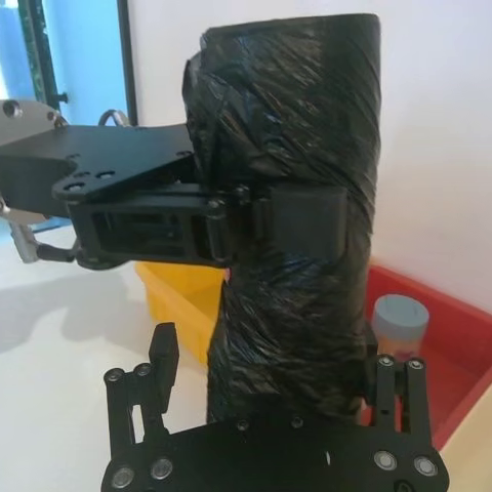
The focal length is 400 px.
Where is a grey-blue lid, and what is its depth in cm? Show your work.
Pixel: (402, 317)
Edges: (374, 313), (427, 322)
Size in the image = sqrt((427 - 374)**2 + (322 - 313)**2) = 54 px
Real size ~ 4.7 cm
Distance = focal length * real size / size in the image = 400 * 4.7 / 54 = 34.8 cm
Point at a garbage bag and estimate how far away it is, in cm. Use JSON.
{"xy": [281, 94], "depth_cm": 10.0}
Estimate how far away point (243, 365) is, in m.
0.139
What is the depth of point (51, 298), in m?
0.512
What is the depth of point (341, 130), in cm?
10.5
